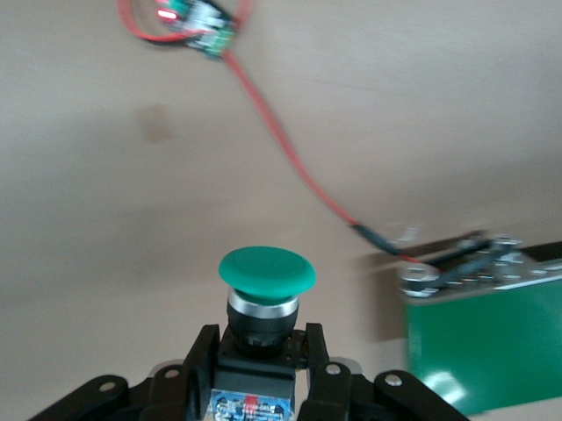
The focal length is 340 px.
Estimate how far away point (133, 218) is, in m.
0.310
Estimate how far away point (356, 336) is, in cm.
38.4
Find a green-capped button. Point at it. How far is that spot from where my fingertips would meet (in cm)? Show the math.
Where the fingertips would meet: at (262, 342), depth ~ 16.4 cm
Green-capped button: at (264, 272), depth ~ 13.6 cm
Ahead = object depth - fingertip depth = 13.6 - 16.4 = -2.8 cm
Right of the fingertips ~ 0.3 cm
Down from the fingertips ~ -3.9 cm
Distance = sqrt(ahead**2 + right**2 + down**2) = sqrt((-2.8)**2 + 0.3**2 + (-3.9)**2) = 4.8 cm
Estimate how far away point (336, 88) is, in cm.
28.7
